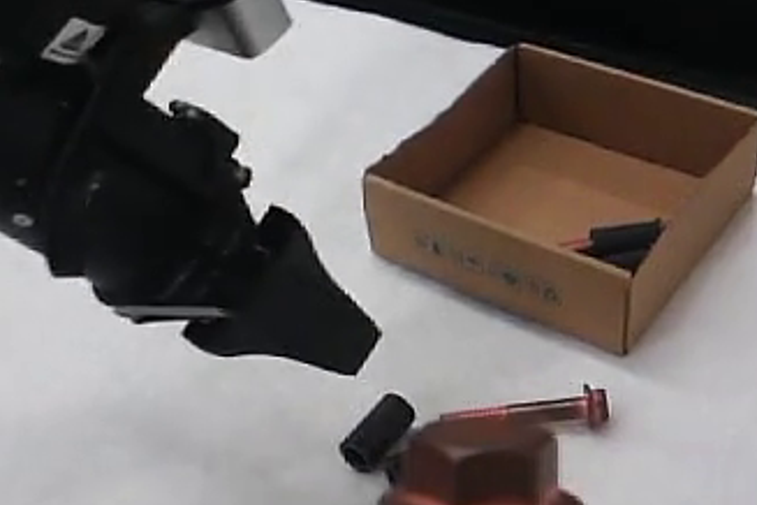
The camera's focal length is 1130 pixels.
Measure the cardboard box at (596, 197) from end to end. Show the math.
Actual span ≈ 15.9 cm
Opposite edges: (424, 130), (710, 242)
Apparent span = sqrt((710 - 424)^2 + (242 - 130)^2) = 307 px
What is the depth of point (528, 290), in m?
0.536
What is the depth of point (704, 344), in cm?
53.7
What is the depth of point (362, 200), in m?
0.569
